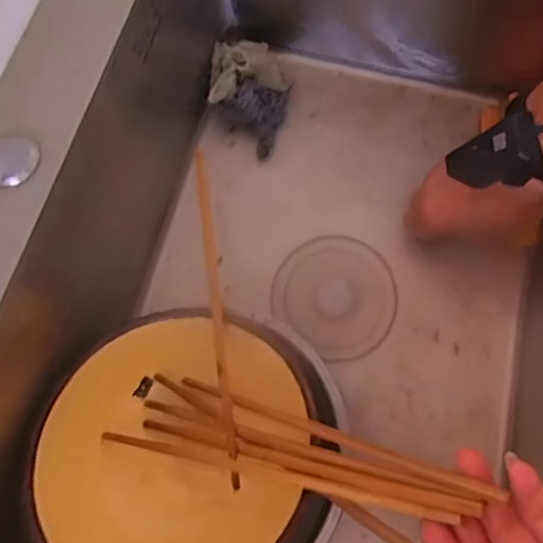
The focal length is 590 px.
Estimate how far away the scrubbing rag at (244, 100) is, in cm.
56.9
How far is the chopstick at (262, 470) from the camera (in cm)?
36.5
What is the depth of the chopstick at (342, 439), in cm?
37.1
